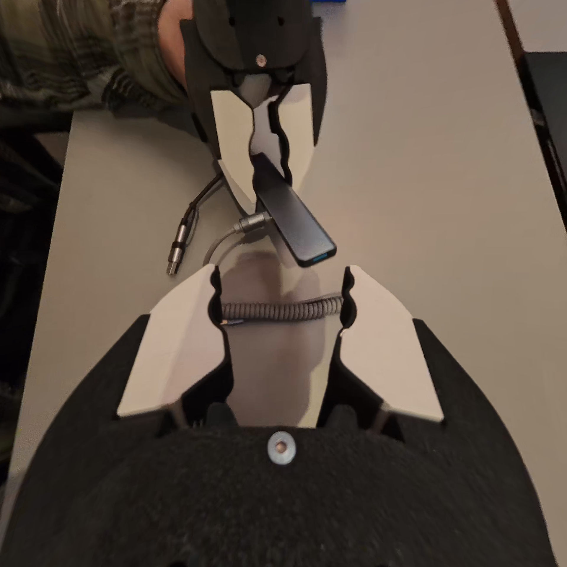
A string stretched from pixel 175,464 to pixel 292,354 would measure 200 millimetres.
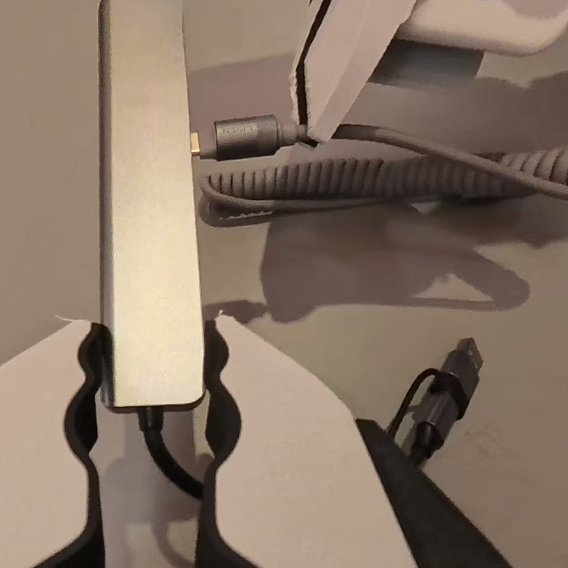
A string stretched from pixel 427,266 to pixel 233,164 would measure 100 millimetres.
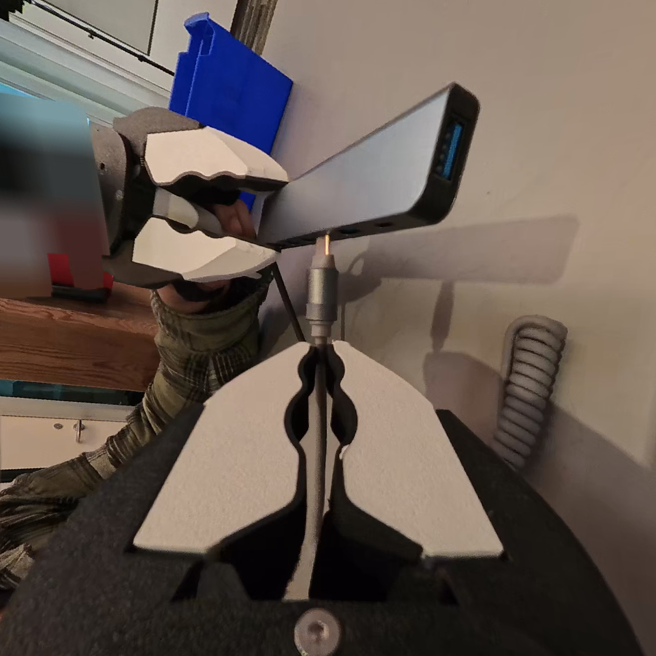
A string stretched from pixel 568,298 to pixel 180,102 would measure 625 millimetres.
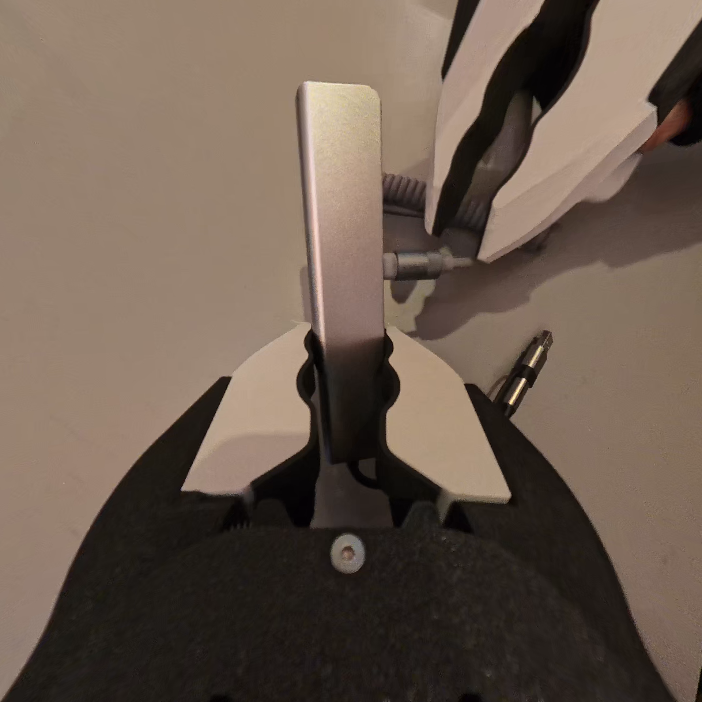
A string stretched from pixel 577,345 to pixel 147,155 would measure 297 millimetres.
